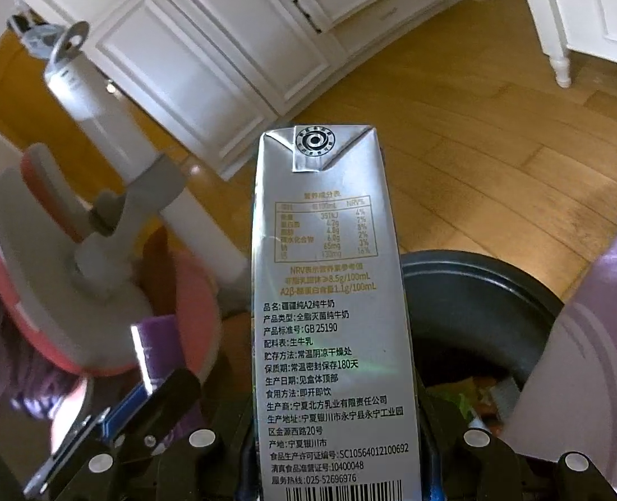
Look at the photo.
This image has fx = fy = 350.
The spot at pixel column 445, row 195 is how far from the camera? 89.3cm
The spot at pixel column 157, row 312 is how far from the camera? 58.3cm
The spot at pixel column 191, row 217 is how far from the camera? 60.5cm
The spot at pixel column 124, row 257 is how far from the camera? 49.3cm
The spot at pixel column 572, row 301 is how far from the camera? 10.4cm
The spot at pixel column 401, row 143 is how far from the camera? 113.7cm
